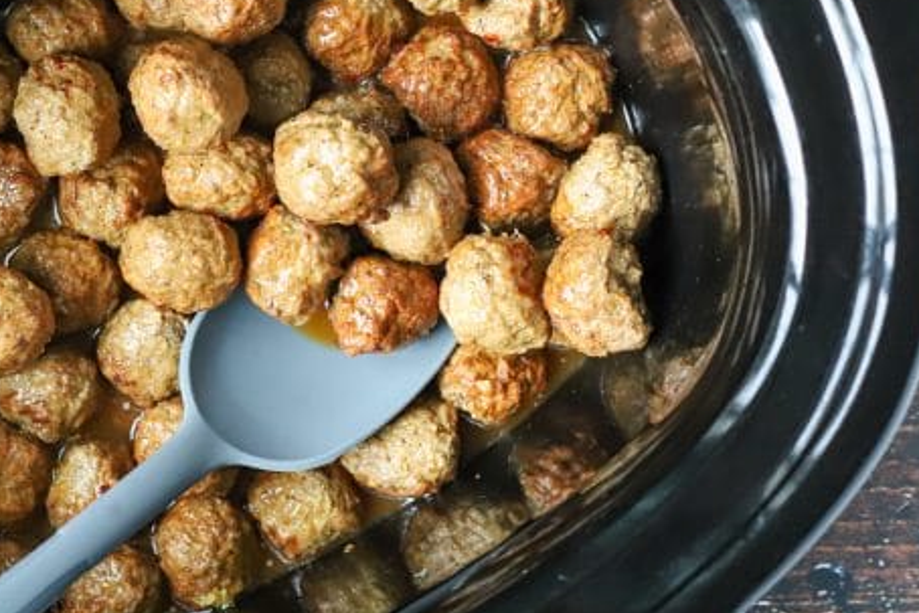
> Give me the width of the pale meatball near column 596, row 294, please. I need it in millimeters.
25 mm
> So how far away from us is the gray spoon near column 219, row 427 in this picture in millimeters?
578 mm
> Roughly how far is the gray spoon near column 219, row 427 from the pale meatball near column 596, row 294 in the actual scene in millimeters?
102 mm
